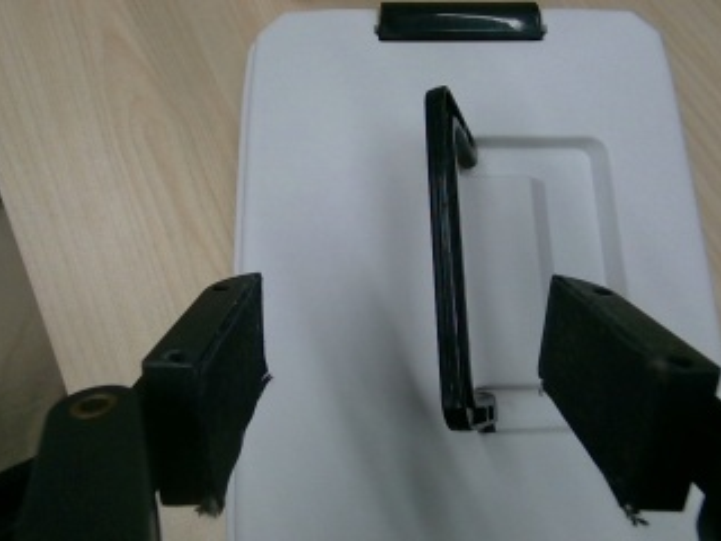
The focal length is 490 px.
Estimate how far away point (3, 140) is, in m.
0.222
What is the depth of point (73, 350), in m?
0.201
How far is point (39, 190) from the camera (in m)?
0.217
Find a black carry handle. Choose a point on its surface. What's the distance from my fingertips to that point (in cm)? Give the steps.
Where the fingertips would meet: at (394, 299), depth ≈ 11.2 cm
Black carry handle: at (467, 402), depth ≈ 13.8 cm
Forward = object depth - fingertip depth = 13.8 - 11.2 = 2.6 cm
Right of the fingertips ≈ 2.3 cm
Down from the fingertips ≈ 3.1 cm
Straight-line distance = √(forward² + right² + down²) = √(2.6² + 2.3² + 3.1²) = 4.7 cm
